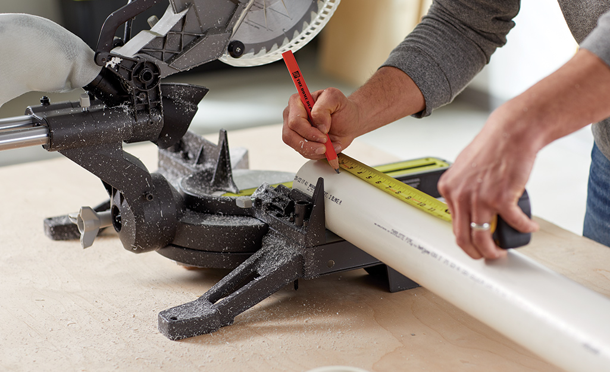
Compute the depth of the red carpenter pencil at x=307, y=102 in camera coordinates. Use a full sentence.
The red carpenter pencil at x=307, y=102 sits 121.4 centimetres from the camera.
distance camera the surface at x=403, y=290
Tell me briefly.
The scene depth at the surface at x=403, y=290 is 120.9 centimetres.
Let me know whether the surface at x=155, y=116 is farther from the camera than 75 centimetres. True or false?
True.
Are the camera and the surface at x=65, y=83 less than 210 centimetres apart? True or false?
True.
